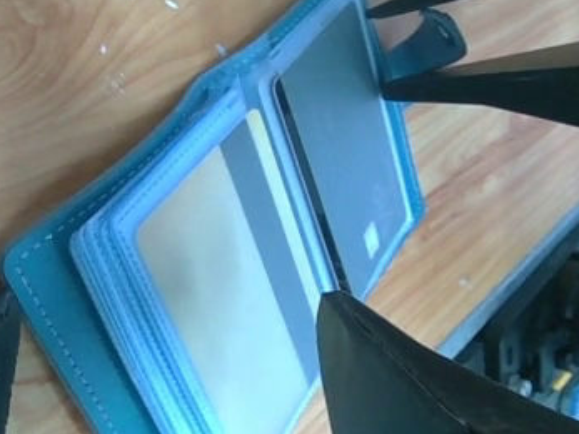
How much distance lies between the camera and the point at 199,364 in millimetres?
175

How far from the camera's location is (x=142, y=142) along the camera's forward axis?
168 millimetres

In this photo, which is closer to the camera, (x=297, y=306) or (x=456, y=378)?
(x=456, y=378)

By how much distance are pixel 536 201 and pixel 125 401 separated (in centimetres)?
29.8

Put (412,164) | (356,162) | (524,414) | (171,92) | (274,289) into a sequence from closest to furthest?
1. (524,414)
2. (171,92)
3. (274,289)
4. (356,162)
5. (412,164)

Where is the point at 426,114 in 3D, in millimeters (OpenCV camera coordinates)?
(51, -40, 291)

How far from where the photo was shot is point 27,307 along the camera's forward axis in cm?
14.2

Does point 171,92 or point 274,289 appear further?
point 274,289

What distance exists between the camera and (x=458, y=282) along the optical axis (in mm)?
335

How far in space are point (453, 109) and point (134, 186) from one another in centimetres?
19.2

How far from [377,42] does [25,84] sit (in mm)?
134

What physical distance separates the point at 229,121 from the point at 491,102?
8.1cm

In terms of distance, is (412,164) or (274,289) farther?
(412,164)

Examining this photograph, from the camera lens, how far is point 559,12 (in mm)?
407

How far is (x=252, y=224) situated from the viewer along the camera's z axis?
18.9 centimetres

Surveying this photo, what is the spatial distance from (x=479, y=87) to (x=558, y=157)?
9.17 inches

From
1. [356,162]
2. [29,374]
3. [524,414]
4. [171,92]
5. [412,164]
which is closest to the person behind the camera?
[524,414]

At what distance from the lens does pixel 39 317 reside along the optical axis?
0.145 metres

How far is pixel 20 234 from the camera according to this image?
144 millimetres

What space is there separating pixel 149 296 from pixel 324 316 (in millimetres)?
39

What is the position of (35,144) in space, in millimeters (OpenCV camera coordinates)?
(-54, -15, 146)

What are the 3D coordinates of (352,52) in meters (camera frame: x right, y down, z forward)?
(0.019, -0.051, 0.229)

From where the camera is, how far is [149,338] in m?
0.159
